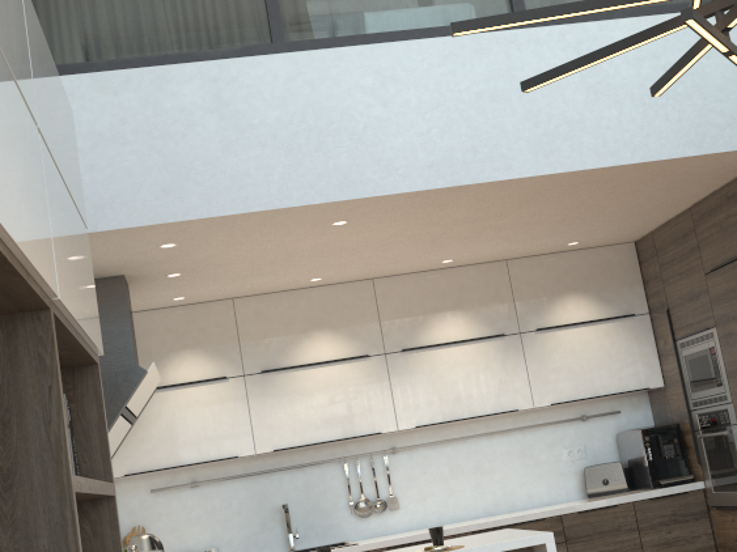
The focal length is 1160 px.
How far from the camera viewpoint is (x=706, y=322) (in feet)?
21.4

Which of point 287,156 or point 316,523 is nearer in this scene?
point 287,156

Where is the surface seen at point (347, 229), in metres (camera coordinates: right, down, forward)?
(-0.10, -0.23, 5.66)

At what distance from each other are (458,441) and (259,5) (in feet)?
10.7

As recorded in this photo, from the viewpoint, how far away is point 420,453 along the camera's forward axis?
7.30 meters

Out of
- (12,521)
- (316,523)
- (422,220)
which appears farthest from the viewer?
(316,523)

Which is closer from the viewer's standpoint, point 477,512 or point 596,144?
point 596,144

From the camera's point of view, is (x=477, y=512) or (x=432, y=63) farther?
(x=477, y=512)

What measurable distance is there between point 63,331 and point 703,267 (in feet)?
14.7

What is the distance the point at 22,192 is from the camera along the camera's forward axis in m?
2.19

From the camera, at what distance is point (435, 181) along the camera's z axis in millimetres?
5134

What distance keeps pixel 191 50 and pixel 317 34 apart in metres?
0.56

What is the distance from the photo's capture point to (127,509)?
702 centimetres

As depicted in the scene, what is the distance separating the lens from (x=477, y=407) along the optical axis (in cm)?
708

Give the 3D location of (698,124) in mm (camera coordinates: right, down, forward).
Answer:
(1535, -703, 5345)

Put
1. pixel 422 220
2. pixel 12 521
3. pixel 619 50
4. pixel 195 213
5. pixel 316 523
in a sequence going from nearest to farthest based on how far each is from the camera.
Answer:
pixel 12 521
pixel 619 50
pixel 195 213
pixel 422 220
pixel 316 523

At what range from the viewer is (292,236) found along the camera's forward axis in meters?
5.60

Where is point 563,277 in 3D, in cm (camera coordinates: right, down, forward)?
(123, 1, 730)

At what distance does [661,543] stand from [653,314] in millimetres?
1422

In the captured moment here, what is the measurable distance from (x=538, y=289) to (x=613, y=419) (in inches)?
40.1

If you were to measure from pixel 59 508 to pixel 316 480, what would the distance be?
481cm

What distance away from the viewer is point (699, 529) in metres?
6.83

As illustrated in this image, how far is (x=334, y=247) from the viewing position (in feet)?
19.8
